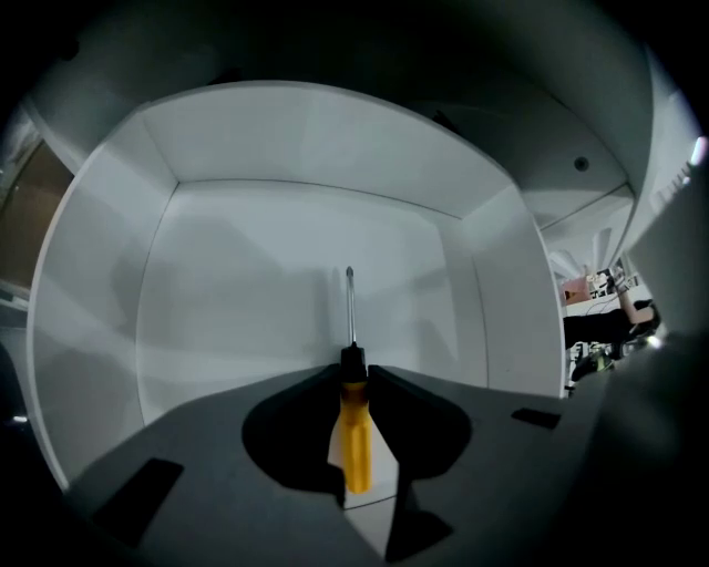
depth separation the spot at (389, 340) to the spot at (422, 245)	3.0 cm.
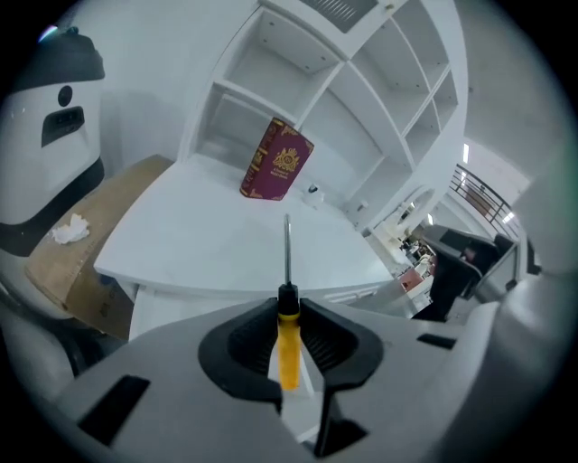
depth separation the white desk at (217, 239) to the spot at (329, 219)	44.4 cm.
